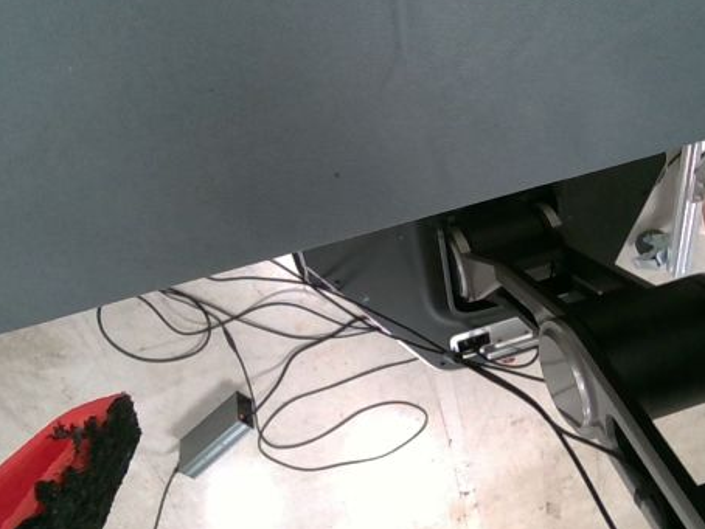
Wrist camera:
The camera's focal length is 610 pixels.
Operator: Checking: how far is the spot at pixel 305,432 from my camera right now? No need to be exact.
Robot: Approx. 1.7 m.
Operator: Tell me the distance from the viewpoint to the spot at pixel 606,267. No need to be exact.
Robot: Approx. 0.7 m.
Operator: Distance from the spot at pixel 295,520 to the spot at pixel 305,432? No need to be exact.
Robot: Approx. 0.4 m.
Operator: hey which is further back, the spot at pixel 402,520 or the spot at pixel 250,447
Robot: The spot at pixel 402,520.
